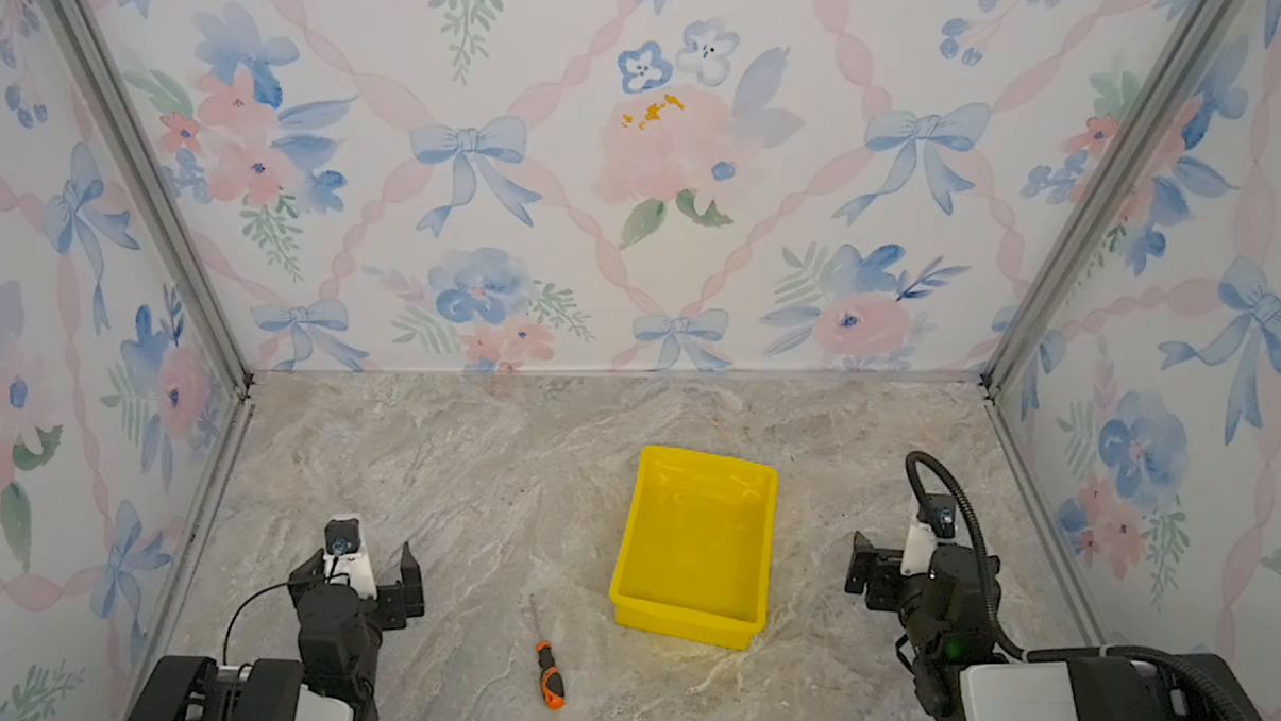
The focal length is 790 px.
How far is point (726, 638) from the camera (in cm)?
93.5
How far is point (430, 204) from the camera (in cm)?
103.5
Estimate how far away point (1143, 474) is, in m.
0.953
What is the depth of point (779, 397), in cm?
120.5
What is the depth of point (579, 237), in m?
1.075
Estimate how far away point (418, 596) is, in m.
0.875
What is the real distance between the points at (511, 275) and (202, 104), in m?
0.427
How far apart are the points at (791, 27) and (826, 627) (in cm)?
68.9
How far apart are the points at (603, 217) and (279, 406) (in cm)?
55.4
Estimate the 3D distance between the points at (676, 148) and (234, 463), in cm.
73.9
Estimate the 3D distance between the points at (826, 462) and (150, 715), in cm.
90.0
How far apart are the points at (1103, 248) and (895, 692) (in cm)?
63.3
